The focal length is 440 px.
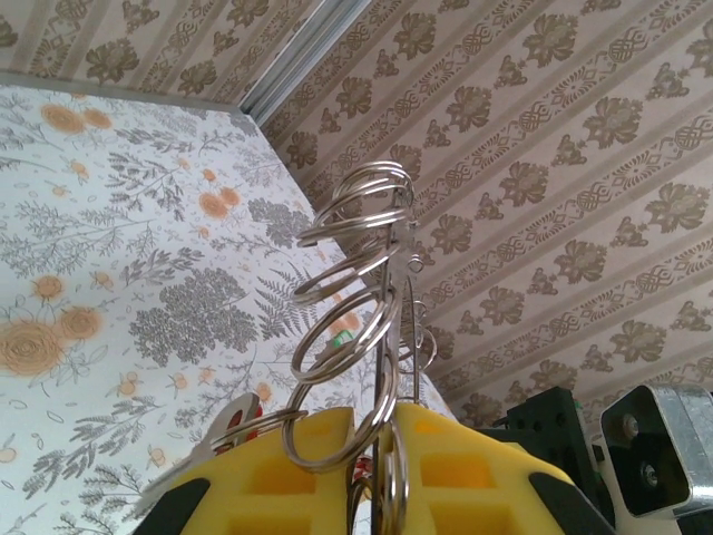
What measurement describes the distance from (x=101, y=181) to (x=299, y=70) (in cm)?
42.3

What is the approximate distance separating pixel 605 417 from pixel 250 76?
73.7 cm

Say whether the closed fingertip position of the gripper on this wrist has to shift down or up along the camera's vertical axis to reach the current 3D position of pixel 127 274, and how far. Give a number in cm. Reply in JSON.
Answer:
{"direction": "up", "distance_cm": 2.8}

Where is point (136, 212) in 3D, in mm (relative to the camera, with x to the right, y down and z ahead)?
(-243, -61, 468)

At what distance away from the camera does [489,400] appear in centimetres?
74.3

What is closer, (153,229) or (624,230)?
(153,229)

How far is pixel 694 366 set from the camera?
0.601 meters

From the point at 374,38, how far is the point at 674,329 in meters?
0.624

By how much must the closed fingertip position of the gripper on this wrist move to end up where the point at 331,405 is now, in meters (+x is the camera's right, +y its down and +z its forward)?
(-0.037, 0.132, 0.432)

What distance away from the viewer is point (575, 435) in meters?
0.207

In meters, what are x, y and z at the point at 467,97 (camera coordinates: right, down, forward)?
(0.162, -0.258, 0.653)

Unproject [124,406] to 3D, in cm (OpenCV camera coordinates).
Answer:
(-19.3, 11.3, 35.2)

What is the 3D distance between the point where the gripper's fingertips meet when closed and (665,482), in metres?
0.127

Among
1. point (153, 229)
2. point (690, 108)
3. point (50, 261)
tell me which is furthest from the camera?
point (690, 108)

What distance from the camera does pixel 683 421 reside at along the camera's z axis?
153mm

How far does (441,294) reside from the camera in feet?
2.421

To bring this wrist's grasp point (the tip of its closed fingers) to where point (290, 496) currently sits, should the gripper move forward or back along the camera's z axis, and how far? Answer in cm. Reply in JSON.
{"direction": "back", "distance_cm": 3.3}

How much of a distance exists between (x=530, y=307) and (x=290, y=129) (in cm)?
52.2

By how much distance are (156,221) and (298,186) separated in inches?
12.11

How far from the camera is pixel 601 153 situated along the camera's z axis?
1.949 ft

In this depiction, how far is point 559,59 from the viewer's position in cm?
59.0

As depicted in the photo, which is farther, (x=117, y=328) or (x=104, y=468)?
(x=117, y=328)

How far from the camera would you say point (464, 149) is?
0.672 metres

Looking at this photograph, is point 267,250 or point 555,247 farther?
point 555,247

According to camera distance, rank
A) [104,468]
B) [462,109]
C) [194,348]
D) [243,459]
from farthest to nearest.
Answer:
[462,109], [194,348], [104,468], [243,459]

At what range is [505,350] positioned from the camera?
711mm

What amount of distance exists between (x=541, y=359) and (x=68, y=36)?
763mm
